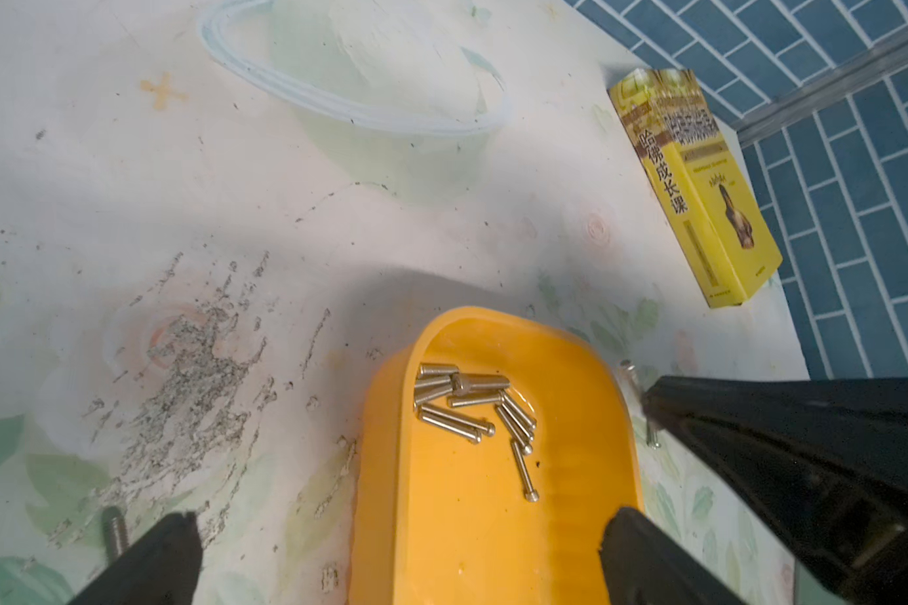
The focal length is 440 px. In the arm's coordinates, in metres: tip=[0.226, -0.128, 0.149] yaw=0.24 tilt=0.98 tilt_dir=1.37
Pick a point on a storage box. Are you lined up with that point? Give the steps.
Storage box: pixel (465, 539)
Where the gripper would land if it went straight down: (237, 482)
Offset right in the image ~ 0.131 m
Offset up in the image ~ -0.033 m
Image right, in the arm's axes = (cos(yaw), sin(yaw)) = (cos(0.24), sin(0.24)) = (0.971, 0.238)
Image up, in the arm's axes = (-sin(yaw), cos(yaw)) = (-0.238, 0.971)
Move = offset right * image right + offset up * image up = 0.131 * (0.971, 0.238) + (-0.033) * (-0.238, 0.971) = (0.135, -0.001) m
Goal = tip + move = (0.226, -0.128) + (0.135, -0.001) = (0.361, -0.129) m
Distance to move = sqrt(0.135**2 + (-0.001)**2) = 0.135 m
Lined up (within 0.02 m)? 0.135 >= 0.02, so no
